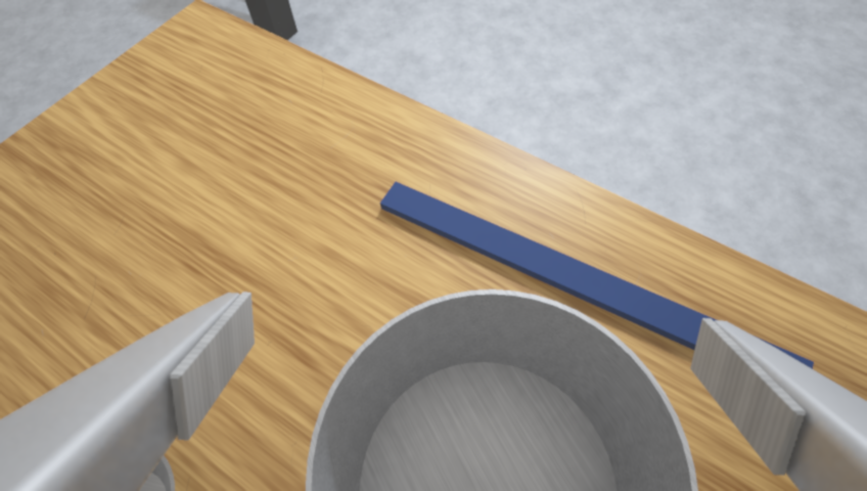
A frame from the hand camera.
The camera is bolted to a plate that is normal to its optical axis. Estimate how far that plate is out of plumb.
About 60°
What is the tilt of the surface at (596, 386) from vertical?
About 7°
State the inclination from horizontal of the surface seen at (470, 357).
About 78°
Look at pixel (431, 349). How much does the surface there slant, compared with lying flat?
About 83°
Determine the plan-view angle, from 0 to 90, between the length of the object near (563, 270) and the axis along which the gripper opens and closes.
About 26°
